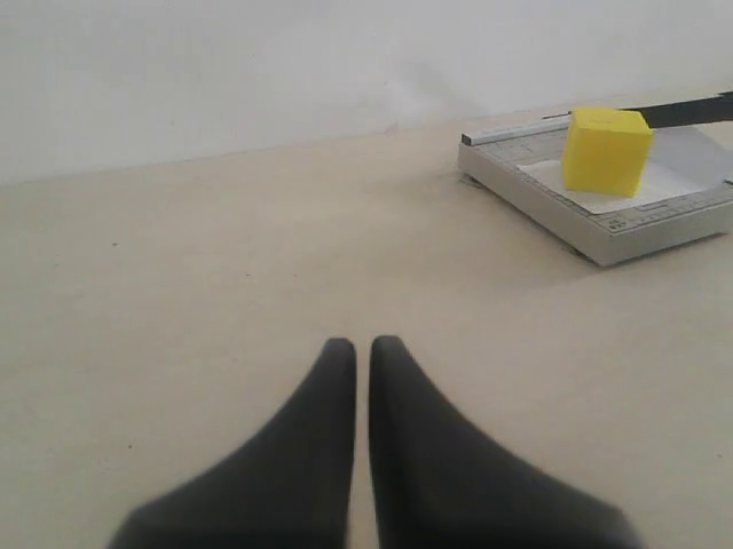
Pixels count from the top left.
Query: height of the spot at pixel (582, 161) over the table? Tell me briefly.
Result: It's 6.6 centimeters up.
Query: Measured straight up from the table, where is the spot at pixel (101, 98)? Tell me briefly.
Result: It's 7.6 centimeters up.
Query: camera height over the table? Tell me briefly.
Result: The camera is at 27.0 centimeters.
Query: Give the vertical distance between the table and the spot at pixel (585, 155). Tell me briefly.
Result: Its height is 7.2 centimeters.
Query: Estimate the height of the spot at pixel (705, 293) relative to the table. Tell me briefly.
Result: Its height is 0.0 centimeters.
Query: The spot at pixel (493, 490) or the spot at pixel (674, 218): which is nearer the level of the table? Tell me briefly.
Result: The spot at pixel (674, 218) is lower.
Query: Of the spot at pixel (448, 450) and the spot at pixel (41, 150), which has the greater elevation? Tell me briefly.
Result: The spot at pixel (448, 450) is higher.
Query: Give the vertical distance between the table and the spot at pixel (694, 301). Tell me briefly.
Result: It's 0.0 centimeters up.
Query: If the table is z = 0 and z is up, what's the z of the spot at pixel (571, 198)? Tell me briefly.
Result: It's 3.8 centimeters up.
